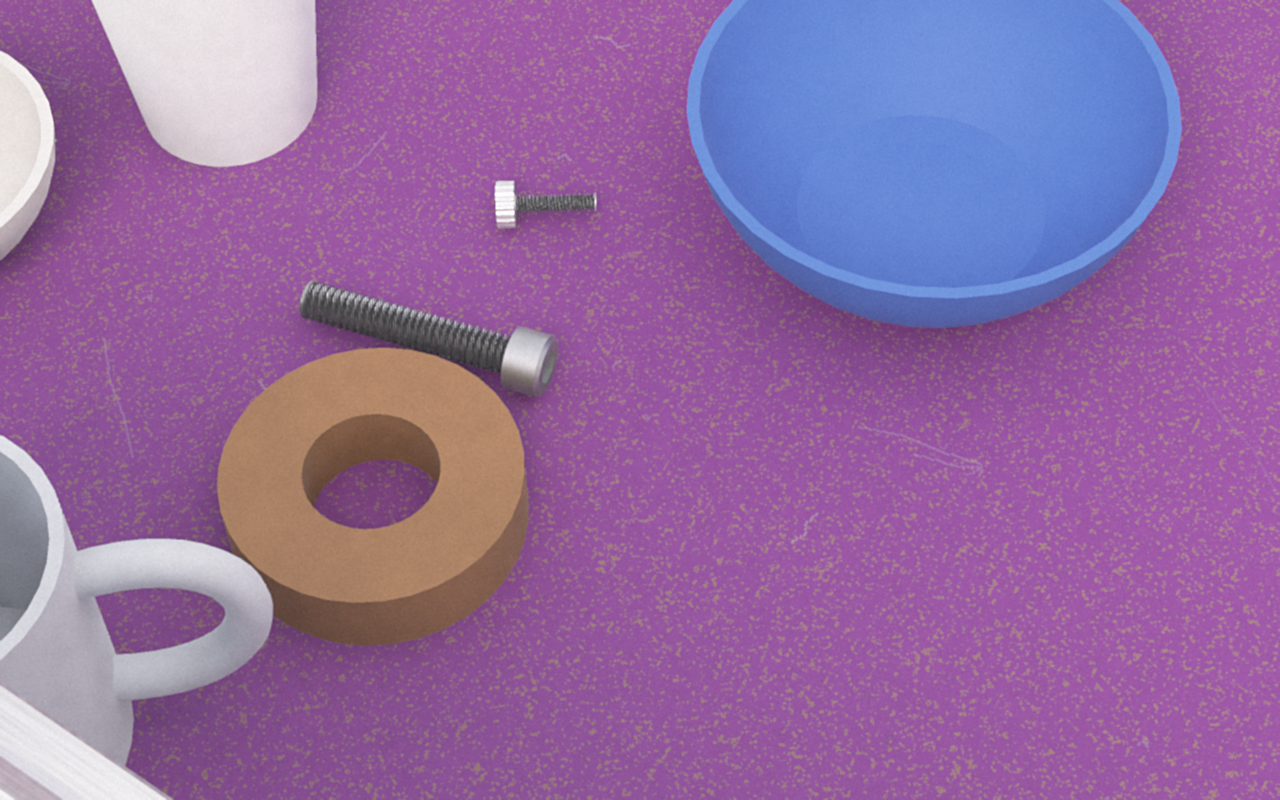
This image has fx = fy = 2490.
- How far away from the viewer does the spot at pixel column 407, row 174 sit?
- 0.649 meters
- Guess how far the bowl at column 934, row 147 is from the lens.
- 0.646 meters
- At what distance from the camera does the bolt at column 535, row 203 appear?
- 0.632 meters
